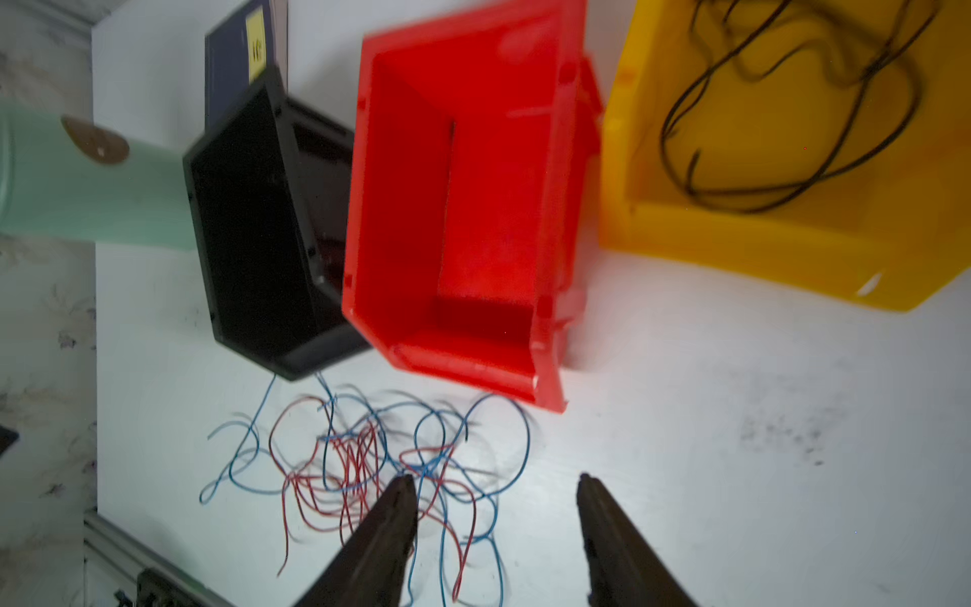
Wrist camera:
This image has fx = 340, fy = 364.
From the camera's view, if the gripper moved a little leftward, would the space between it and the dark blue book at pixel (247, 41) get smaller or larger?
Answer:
Smaller.
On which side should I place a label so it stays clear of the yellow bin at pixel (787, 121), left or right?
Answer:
Left.
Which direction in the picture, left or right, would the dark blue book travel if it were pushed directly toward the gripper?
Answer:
Right.
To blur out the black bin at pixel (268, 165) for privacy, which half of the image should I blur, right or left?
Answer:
Left.
